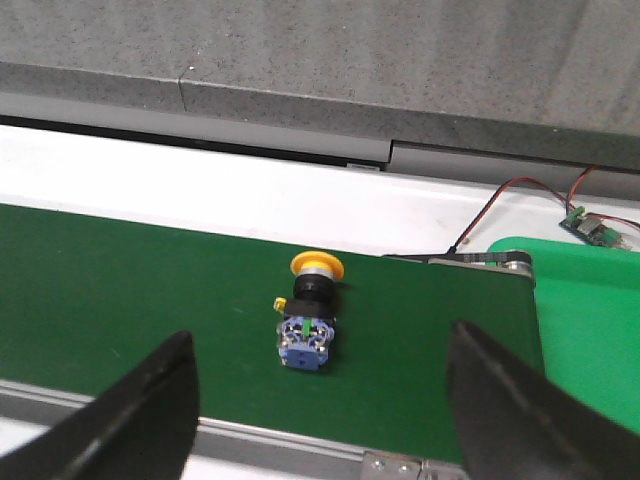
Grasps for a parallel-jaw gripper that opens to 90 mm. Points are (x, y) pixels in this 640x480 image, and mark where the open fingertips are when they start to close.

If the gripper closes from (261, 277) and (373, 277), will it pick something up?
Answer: Yes

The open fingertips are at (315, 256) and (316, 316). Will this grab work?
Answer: No

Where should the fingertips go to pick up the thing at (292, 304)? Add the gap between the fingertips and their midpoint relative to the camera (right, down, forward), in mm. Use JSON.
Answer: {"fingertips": [[262, 273], [359, 318]], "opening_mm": 79, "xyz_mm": [-5, 47, 351]}

